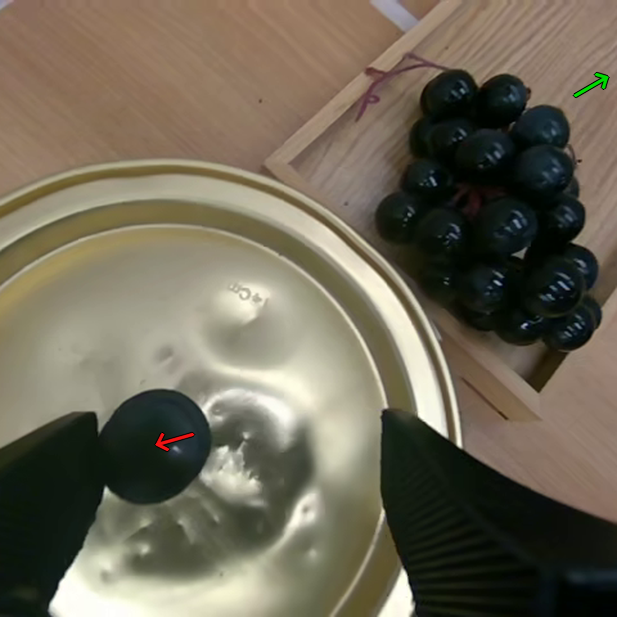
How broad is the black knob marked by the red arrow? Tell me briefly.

That'd be about 2.7 centimeters.

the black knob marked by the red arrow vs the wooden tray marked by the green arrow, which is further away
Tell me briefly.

the wooden tray

